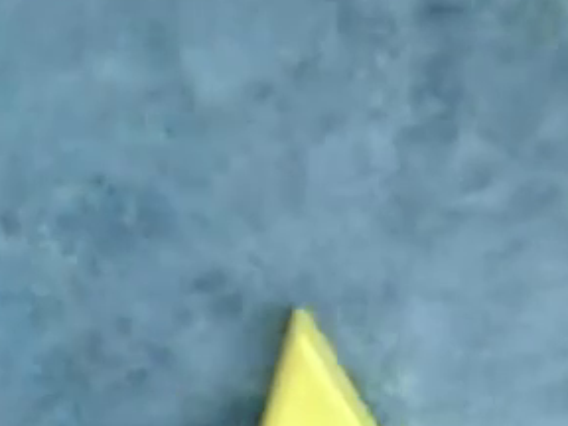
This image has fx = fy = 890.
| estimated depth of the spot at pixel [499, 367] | 11.3 cm |
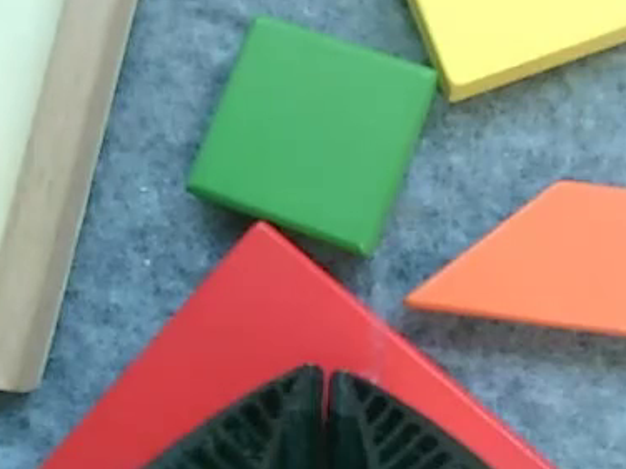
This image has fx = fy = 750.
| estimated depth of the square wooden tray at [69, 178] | 13.6 cm |
